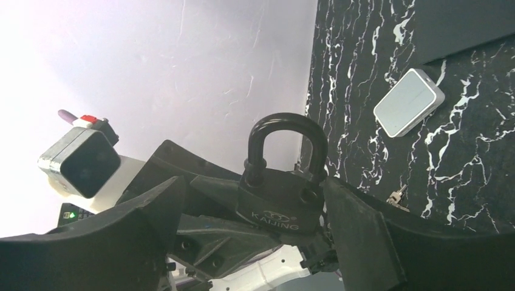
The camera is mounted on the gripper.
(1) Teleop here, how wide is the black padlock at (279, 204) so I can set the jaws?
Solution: 1.8 in
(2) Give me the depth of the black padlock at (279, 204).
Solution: 6.1 in
